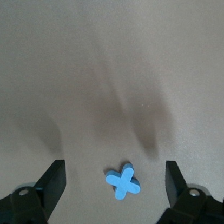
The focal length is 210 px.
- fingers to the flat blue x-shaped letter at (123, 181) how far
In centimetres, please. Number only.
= 0.9
